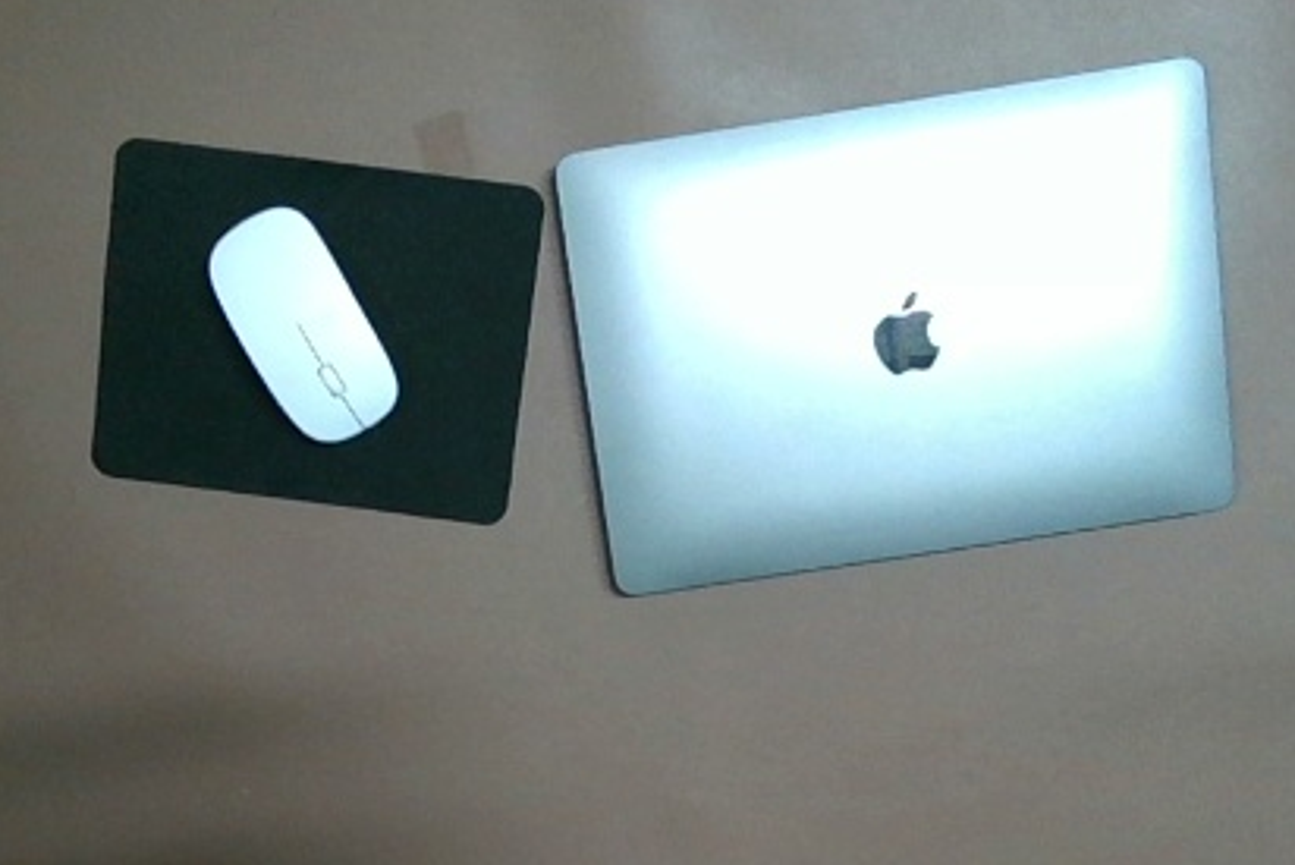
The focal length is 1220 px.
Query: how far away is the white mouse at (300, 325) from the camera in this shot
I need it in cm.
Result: It's 57.1 cm away.
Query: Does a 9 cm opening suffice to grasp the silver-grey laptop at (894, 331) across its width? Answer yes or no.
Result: No
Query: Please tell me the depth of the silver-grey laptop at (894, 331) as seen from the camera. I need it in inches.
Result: About 22.8 in.
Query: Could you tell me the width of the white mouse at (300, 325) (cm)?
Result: roughly 5.6 cm
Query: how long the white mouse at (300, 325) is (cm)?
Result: About 11.3 cm.
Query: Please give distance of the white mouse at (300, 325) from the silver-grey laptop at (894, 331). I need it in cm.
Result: approx 28.1 cm
